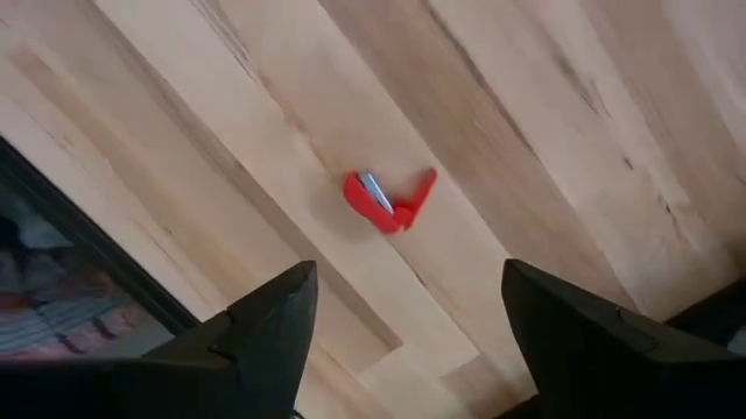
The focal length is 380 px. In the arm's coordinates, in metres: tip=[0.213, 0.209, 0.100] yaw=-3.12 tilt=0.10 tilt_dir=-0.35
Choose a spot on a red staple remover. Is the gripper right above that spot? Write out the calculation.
Red staple remover: pixel (371, 204)
Where the gripper would land: (416, 182)
Error right in the image ≈ -0.023 m
Error up in the image ≈ -0.009 m
Image right, in the arm's axes = (cos(yaw), sin(yaw)) = (cos(-3.12), sin(-3.12)) = (-1.000, -0.022)
Image up, in the arm's axes = (-sin(yaw), cos(yaw)) = (0.022, -1.000)
Move = error right × image right + error up × image up = -0.023 × (-1.000, -0.022) + (-0.009) × (0.022, -1.000) = (0.023, 0.010) m
Target = tip + move = (0.213, 0.209) + (0.023, 0.010) = (0.236, 0.219) m
Distance to move = √(0.023² + 0.010²) = 0.025 m
Lined up (within 0.02 m)? 0.025 ≥ 0.02, so no
